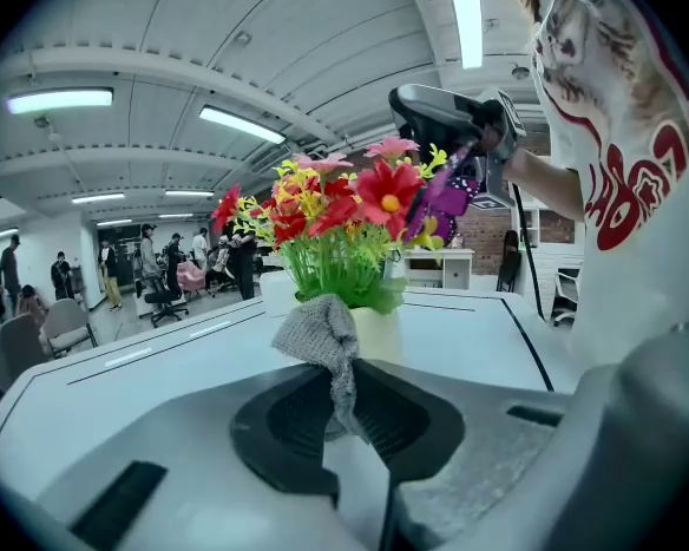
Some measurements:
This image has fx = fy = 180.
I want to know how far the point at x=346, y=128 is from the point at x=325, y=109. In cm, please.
65.1 cm
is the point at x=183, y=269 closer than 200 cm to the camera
No
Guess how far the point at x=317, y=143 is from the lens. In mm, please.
2748 mm
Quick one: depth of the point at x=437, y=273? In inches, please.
97.6 in
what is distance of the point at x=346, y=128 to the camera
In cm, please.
258.2 cm
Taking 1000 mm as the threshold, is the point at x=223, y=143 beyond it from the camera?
Yes
